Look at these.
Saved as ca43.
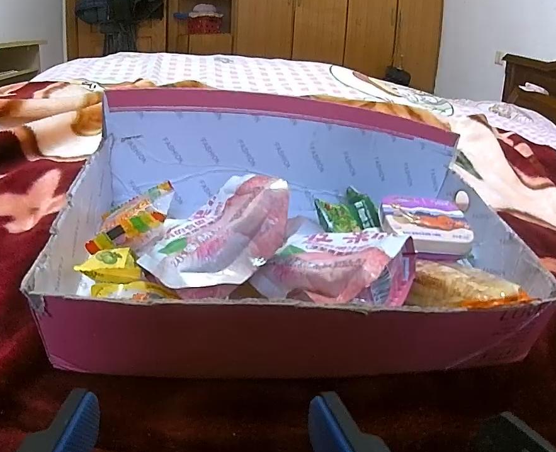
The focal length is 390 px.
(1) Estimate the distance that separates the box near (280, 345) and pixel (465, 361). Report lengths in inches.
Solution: 4.3
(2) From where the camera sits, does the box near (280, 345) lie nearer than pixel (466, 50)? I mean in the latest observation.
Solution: yes
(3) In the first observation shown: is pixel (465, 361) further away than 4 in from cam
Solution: yes
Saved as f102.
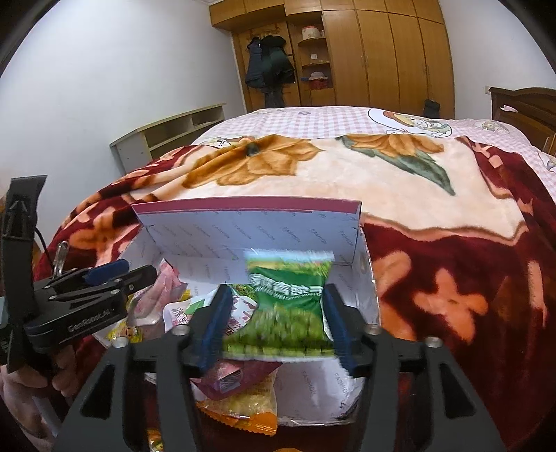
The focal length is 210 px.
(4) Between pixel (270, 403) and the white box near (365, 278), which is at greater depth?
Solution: white box near (365, 278)
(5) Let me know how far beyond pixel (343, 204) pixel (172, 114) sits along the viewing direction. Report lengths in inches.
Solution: 57.4
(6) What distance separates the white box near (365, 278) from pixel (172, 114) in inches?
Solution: 85.7
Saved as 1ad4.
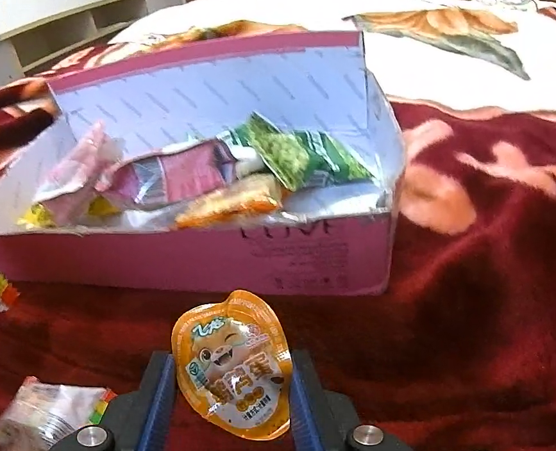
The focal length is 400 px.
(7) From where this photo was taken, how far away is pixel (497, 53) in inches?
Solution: 18.2
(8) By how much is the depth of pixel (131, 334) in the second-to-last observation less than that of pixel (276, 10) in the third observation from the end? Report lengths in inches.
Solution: 91.6
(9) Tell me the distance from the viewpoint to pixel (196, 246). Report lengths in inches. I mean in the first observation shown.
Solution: 6.1
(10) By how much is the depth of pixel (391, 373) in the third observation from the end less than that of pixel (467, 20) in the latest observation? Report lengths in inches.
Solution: 15.1
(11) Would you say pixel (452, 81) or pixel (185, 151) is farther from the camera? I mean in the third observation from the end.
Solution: pixel (452, 81)
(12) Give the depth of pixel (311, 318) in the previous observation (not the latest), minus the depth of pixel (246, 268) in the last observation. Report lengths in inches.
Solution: -3.1
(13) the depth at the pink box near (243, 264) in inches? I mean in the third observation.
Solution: 7.0
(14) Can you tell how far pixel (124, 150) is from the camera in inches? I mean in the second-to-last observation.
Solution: 44.5
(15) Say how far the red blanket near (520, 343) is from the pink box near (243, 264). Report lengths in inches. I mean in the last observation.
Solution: 5.1
